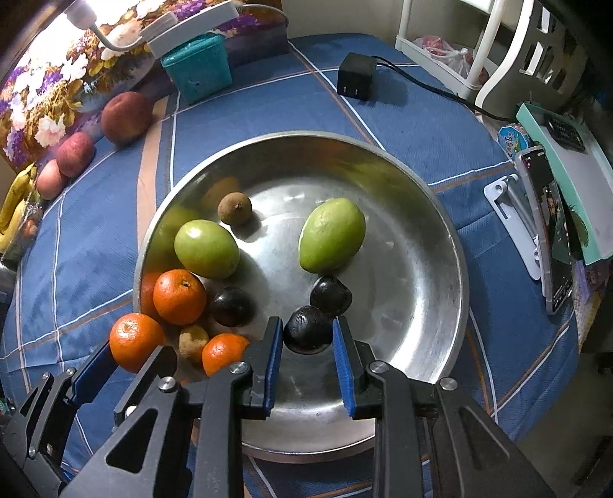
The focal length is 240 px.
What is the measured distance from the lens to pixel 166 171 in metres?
0.199

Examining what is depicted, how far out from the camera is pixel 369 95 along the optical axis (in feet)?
0.732

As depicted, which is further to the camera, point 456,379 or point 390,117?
point 390,117

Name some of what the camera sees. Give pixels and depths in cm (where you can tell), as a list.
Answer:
- stand (515,223)
- dark fruit (308,331): 11.6 cm
- steel bowl (440,238): 14.5 cm

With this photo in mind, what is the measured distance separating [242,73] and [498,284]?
408mm

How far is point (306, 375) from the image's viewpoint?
15.0 centimetres

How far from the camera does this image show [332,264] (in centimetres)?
14.4

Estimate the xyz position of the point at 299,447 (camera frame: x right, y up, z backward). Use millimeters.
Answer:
(-4, -113, -112)

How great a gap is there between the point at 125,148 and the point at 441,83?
1.563 feet

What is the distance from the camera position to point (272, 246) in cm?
17.7

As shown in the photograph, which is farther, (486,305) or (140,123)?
(140,123)

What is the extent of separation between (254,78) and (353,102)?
0.479 feet

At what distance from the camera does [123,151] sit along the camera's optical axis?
0.728 ft

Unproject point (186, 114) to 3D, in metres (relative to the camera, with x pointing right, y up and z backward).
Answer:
(-0.152, 0.190, -0.228)

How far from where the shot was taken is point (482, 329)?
0.149 meters

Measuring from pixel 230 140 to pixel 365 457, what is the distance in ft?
1.005

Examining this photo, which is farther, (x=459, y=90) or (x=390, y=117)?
(x=459, y=90)

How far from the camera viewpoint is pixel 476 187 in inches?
7.29
